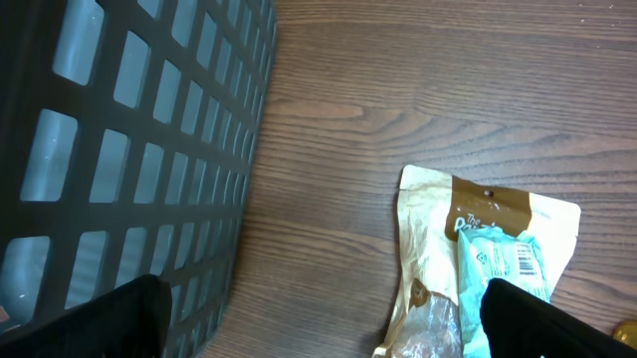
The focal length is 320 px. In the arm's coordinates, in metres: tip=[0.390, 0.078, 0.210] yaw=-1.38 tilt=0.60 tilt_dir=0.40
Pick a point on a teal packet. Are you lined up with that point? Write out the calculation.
Teal packet: pixel (499, 255)
Where the gripper would land, going straight down: (350, 244)
Gap right in the image ≈ 0.116 m
Gap up in the image ≈ -0.004 m
Image right, in the arm's axes = (cos(yaw), sin(yaw)) = (cos(-1.38), sin(-1.38)) = (0.190, -0.982)
Image up, in the arm's axes = (-sin(yaw), cos(yaw)) = (0.982, 0.190)
Move = gap right · image right + gap up · image up = 0.116 · (0.190, -0.982) + (-0.004) · (0.982, 0.190) = (0.018, -0.115) m
New position = tip + move = (0.390, 0.078) + (0.018, -0.115) = (0.408, -0.037) m
Length of the move = √(0.018² + (-0.115)²) = 0.116 m
Lined up (within 0.02 m)? 0.116 ≥ 0.02, so no
